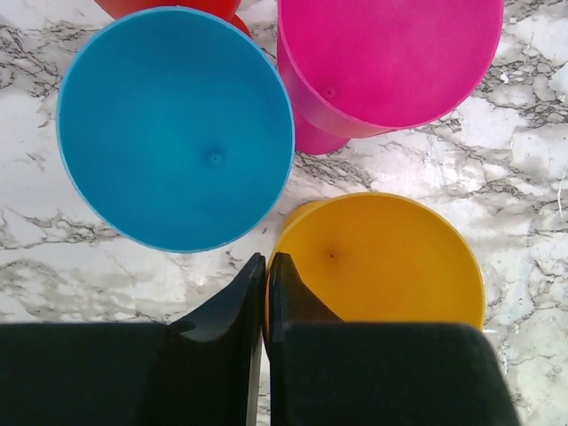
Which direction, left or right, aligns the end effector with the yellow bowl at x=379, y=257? Right
